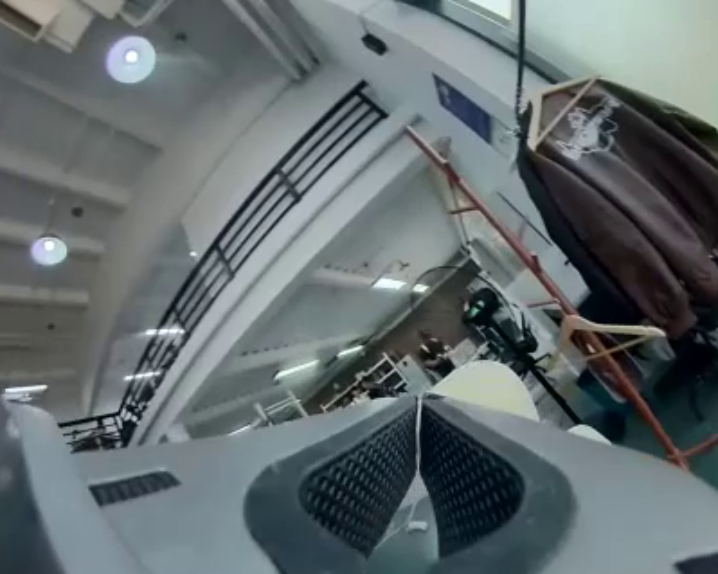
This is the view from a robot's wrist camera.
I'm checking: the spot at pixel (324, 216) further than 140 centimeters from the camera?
Yes.
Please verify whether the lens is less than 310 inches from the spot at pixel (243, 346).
Yes.
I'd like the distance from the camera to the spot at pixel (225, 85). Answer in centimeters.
330.8 centimeters.
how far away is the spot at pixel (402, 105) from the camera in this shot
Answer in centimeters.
213.3 centimeters.
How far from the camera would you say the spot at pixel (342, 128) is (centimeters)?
273.7 centimeters.
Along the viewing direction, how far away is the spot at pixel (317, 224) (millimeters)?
2558 millimeters.
